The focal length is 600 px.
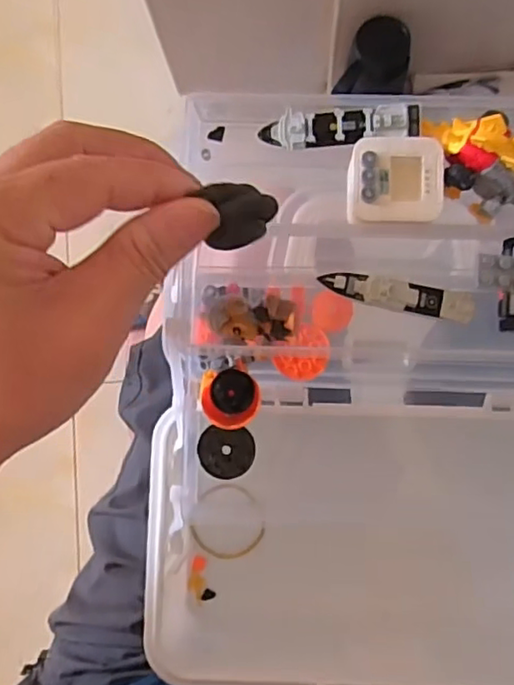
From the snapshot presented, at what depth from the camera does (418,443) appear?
1.587 feet

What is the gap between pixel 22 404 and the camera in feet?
0.69

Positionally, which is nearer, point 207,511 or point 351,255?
point 207,511

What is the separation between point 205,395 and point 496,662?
11.41 inches

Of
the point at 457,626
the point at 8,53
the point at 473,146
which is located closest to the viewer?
the point at 473,146

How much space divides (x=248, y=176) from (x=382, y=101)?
131 mm

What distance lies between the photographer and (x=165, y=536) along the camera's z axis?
1.090ft

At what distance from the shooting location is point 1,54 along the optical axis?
98.8 centimetres

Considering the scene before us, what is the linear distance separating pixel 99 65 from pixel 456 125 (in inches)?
31.74

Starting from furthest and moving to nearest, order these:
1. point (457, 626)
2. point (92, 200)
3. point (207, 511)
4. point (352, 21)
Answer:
point (352, 21) → point (457, 626) → point (207, 511) → point (92, 200)

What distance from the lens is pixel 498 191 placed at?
0.909 feet

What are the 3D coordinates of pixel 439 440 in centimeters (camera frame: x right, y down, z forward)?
(14.5, 7.8, 47.0)

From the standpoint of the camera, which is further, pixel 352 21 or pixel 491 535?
pixel 352 21

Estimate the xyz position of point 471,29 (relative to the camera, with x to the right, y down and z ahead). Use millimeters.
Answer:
(259, -377, 714)

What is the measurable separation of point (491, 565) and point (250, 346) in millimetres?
256

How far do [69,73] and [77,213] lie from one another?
86.1cm

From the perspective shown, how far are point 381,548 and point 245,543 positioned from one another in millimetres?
152

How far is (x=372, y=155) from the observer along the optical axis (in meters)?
0.27

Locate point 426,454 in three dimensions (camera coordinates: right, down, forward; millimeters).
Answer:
(137, 90, 479)

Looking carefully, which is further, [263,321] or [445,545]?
[445,545]

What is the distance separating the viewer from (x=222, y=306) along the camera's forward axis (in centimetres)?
28.1

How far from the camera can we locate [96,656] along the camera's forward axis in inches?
16.00

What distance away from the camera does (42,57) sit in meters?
0.97
